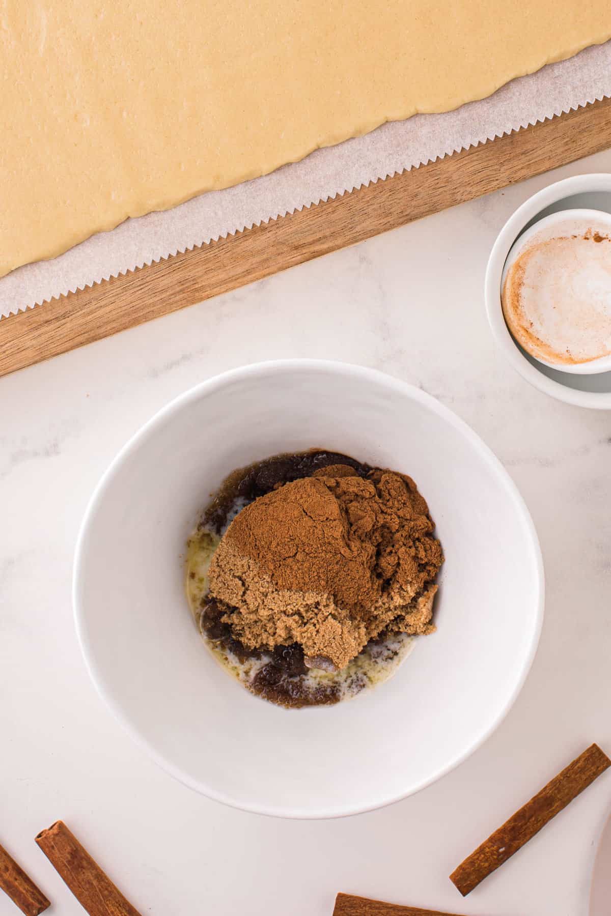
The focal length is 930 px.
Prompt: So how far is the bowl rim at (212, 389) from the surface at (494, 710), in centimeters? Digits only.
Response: 15.2

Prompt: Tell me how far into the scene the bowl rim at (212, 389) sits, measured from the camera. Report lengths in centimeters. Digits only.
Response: 32.8

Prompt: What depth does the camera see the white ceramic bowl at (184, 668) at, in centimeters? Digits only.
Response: 36.0

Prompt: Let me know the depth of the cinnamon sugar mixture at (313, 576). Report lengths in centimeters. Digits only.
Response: 33.6

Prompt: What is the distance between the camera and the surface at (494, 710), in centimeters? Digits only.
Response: 33.1

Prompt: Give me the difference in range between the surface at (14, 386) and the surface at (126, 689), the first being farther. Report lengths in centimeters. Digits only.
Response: 6.7

